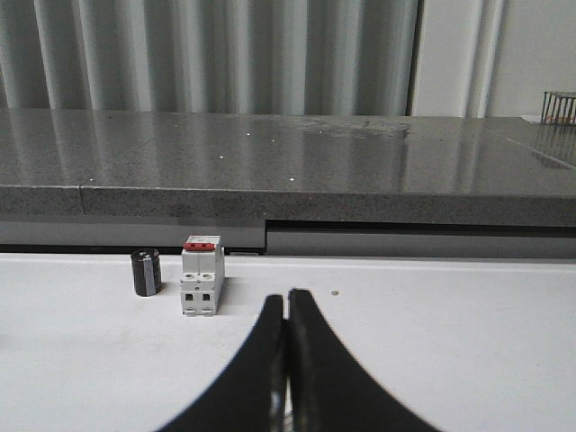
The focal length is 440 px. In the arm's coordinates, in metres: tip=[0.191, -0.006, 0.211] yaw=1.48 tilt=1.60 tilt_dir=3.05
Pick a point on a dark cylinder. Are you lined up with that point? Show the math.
Dark cylinder: at (145, 258)
Going straight down, the gripper lands: below the image
Gap right in the image: about -0.156 m
Gap up in the image: about 0.330 m
Image right, in the arm's axes = (cos(yaw), sin(yaw)) = (cos(1.48), sin(1.48)) = (0.091, 0.996)
Image up, in the arm's axes = (-sin(yaw), cos(yaw)) = (-0.996, 0.091)
Move = gap right * image right + gap up * image up = -0.156 * (0.091, 0.996) + 0.330 * (-0.996, 0.091) = (-0.343, -0.125) m
New position = tip + move = (0.191, -0.006) + (-0.343, -0.125) = (-0.152, -0.131) m
Distance to move = sqrt((-0.343)^2 + (-0.125)^2) = 0.365 m
Lined up (within 0.02 m)? 0.365 >= 0.02, so no
